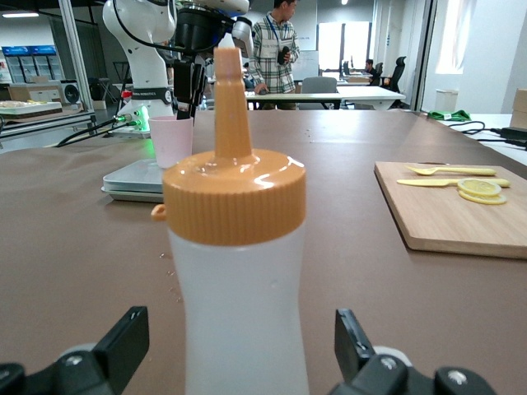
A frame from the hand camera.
Relative to the pink cup, the bottle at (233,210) in camera depth is closer.
The vertical direction in the picture that takes the bottle to the pink cup is up.
Keeping the gripper fixed, to line up with it the pink cup would have to be pushed in this view to the right.
